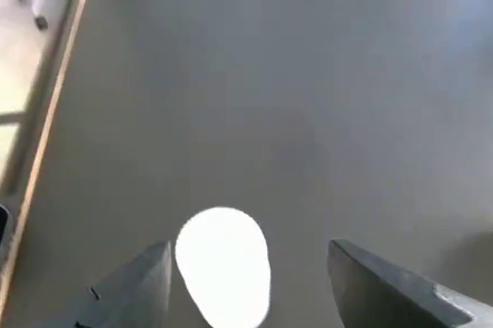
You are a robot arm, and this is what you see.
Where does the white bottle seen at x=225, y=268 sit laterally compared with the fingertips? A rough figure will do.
That's 1 cm left.
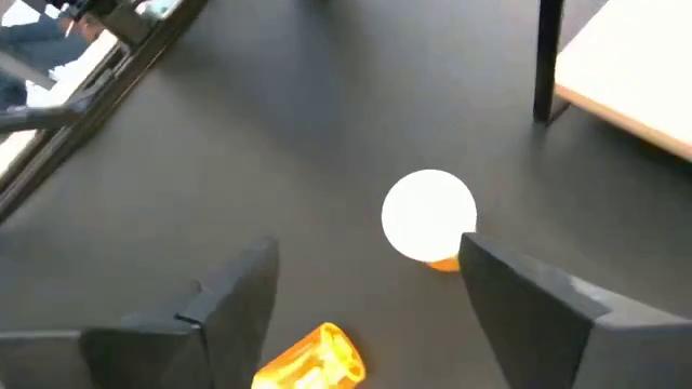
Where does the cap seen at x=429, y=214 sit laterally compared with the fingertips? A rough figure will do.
That's 3 cm right.
